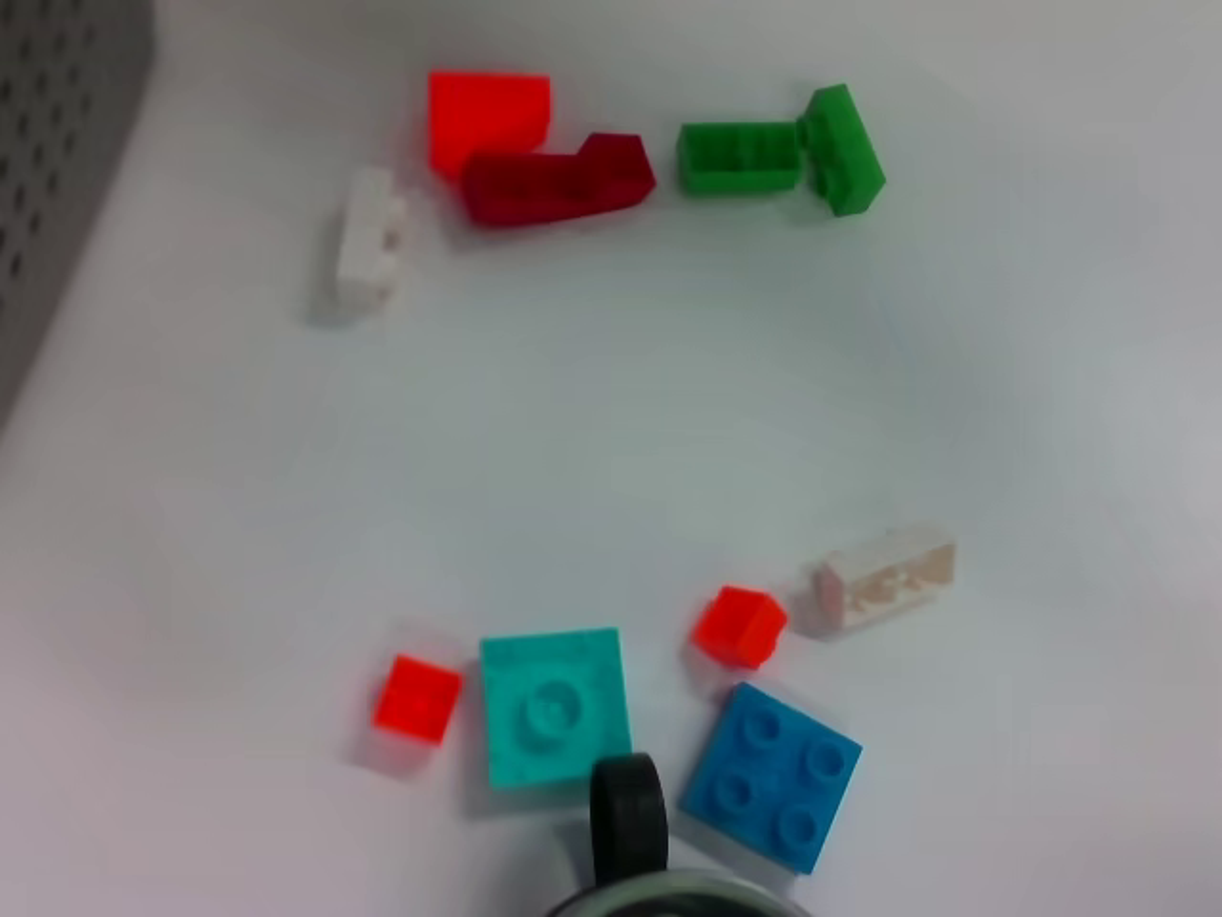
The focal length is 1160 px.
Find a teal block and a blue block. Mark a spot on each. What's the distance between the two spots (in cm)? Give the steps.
Teal block: at (554, 686), depth ≈ 25.5 cm
Blue block: at (770, 782), depth ≈ 25.7 cm
Difference across the image ≈ 5.2 cm
Depth difference = 25.7 − 25.5 = 0.2 cm
Straight-line distance = √(difference across the image² + depth difference²) = √(5.2² + 0.2²) = 5.2 cm
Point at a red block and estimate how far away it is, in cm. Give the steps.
Location: (739, 625)
Opposite edges: (707, 609), (777, 644)
Size in the image = √((777 − 707)² + (644 − 609)²) = 78 px
Actual size ≈ 1.8 cm
Distance = focal length × actual size ÷ size in the image = 1160 × 1.8 ÷ 78 = 26.8 cm
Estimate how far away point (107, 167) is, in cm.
27.4
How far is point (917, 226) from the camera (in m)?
0.320
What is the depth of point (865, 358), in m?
0.304
